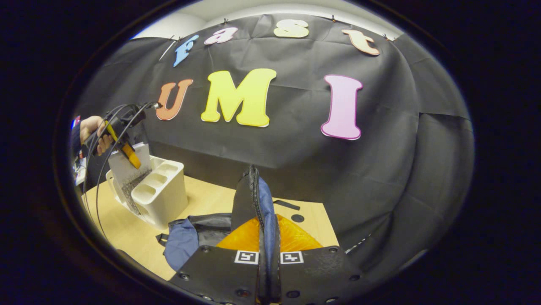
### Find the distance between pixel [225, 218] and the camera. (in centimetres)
Roughly 38.2 cm

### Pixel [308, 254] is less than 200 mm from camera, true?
Yes

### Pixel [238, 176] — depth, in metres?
Roughly 0.637 m

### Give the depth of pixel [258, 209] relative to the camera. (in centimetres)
Roughly 13.3 cm

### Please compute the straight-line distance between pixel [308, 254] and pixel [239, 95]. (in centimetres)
Roughly 64.0 cm

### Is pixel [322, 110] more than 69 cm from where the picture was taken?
No

